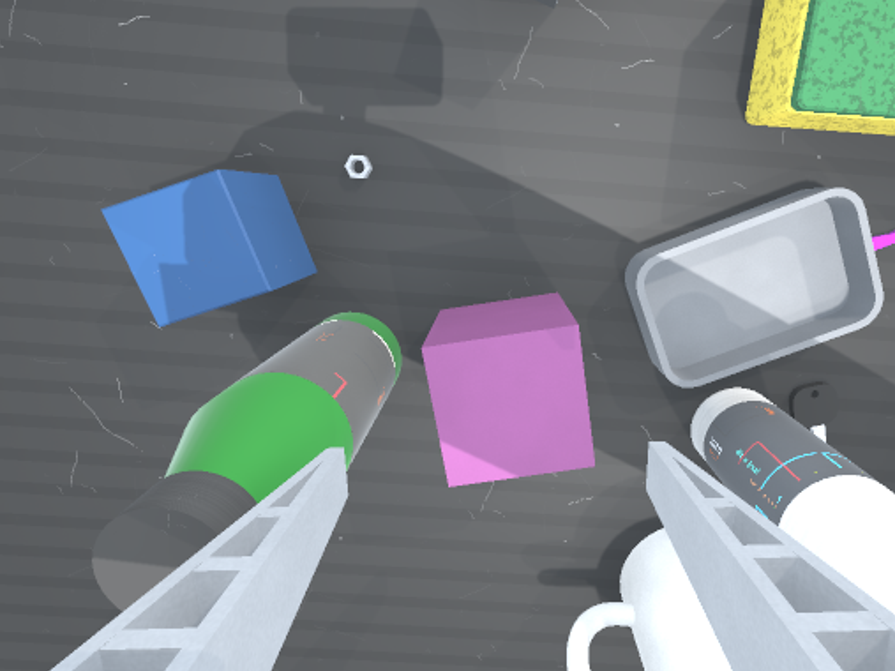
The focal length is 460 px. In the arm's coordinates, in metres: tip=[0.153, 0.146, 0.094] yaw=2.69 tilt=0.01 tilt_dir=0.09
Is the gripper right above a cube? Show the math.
Cube: pixel (509, 389)
Going straight down, the gripper lands at: (497, 393)
Offset right in the picture ≈ 0.004 m
Offset up in the picture ≈ 0.001 m
Picture right, in the arm's axes = (cos(yaw), sin(yaw)) = (cos(2.69), sin(2.69)) = (-0.900, 0.436)
Picture up, in the arm's axes = (-sin(yaw), cos(yaw)) = (-0.436, -0.900)
Move = offset right * picture right + offset up * picture up = 0.004 * (-0.900, 0.436) + 0.001 * (-0.436, -0.900) = (-0.004, 0.001) m
Target = tip + move = (0.153, 0.146) + (-0.004, 0.001) = (0.149, 0.147) m
Length of the move = sqrt((-0.004)^2 + 0.001^2) = 0.004 m
Lined up (within 0.02 m)? 0.004 < 0.02, so yes
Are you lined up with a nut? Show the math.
Nut: pixel (352, 170)
Going straight down, the gripper lands at: (497, 393)
Offset right in the picture ≈ -0.063 m
Offset up in the picture ≈ 0.083 m
Picture right, in the arm's axes = (cos(yaw), sin(yaw)) = (cos(2.69), sin(2.69)) = (-0.900, 0.436)
Picture up, in the arm's axes = (-sin(yaw), cos(yaw)) = (-0.436, -0.900)
Move = offset right * picture right + offset up * picture up = -0.063 * (-0.900, 0.436) + 0.083 * (-0.436, -0.900) = (0.021, -0.102) m
Target = tip + move = (0.153, 0.146) + (0.021, -0.102) = (0.174, 0.044) m
Length of the move = sqrt(0.021^2 + (-0.102)^2) = 0.104 m
Lined up (within 0.02 m)? 0.104 >= 0.02, so no
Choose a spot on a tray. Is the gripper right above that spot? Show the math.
Tray: pixel (756, 285)
Going straight down, the gripper lands at: (497, 393)
Offset right in the picture ≈ 0.123 m
Offset up in the picture ≈ 0.028 m
Picture right, in the arm's axes = (cos(yaw), sin(yaw)) = (cos(2.69), sin(2.69)) = (-0.900, 0.436)
Picture up, in the arm's axes = (-sin(yaw), cos(yaw)) = (-0.436, -0.900)
Move = offset right * picture right + offset up * picture up = 0.123 * (-0.900, 0.436) + 0.028 * (-0.436, -0.900) = (-0.123, 0.028) m
Target = tip + move = (0.153, 0.146) + (-0.123, 0.028) = (0.030, 0.174) m
Length of the move = sqrt((-0.123)^2 + 0.028^2) = 0.126 m
Lined up (within 0.02 m)? 0.126 >= 0.02, so no
